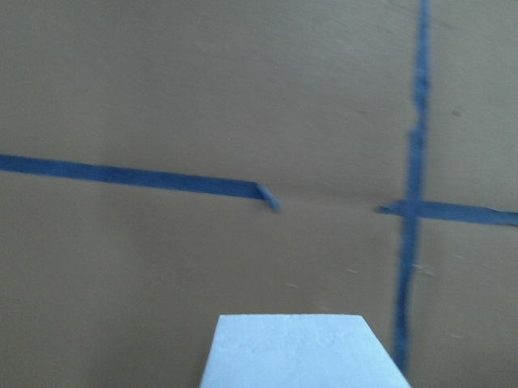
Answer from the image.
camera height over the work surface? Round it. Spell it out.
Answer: twenty-two centimetres
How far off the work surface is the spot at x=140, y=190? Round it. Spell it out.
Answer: zero centimetres
